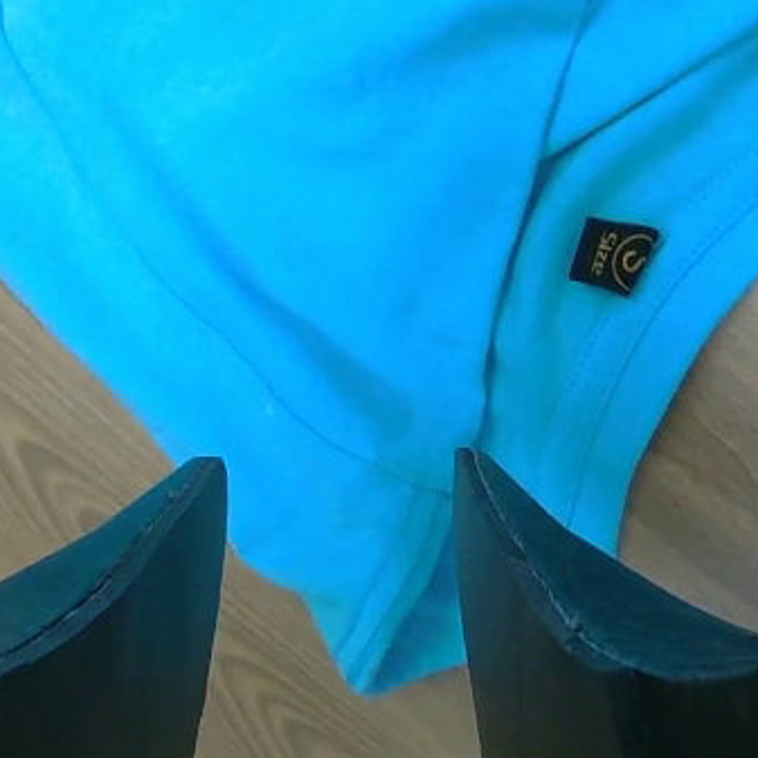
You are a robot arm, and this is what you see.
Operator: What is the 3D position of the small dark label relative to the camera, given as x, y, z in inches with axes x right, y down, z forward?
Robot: 2.1, -0.9, 7.8
